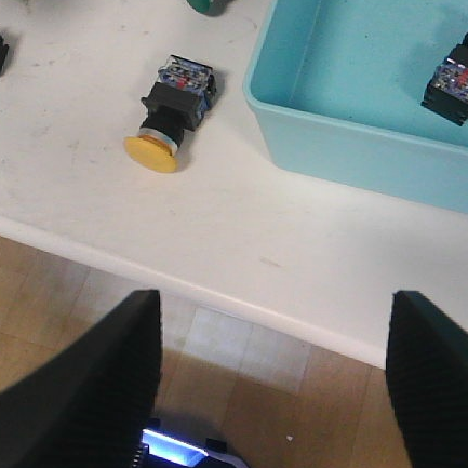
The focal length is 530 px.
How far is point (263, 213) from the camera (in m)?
0.366
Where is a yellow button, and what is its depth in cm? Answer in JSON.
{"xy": [146, 150], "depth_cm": 35.0}
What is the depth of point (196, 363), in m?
1.076
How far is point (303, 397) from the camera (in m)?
1.050
